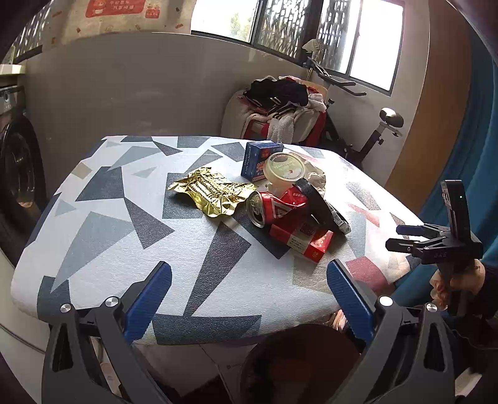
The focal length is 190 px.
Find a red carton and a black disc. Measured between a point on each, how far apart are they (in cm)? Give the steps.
Red carton: at (302, 239), depth ≈ 25.9 cm
Black disc: at (314, 205), depth ≈ 26.6 cm
Difference in the image plane ≈ 5.2 cm
Depth difference = 26.6 - 25.9 = 0.7 cm
Straight-line distance = √(difference in the image plane² + depth difference²) = √(5.2² + 0.7²) = 5.2 cm
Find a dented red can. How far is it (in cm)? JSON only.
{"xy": [274, 208], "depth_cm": 25.6}
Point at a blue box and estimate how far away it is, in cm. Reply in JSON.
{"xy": [260, 160], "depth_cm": 38.2}
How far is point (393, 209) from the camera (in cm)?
44.4
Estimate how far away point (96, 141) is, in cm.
79.4
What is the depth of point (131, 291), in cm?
7.3
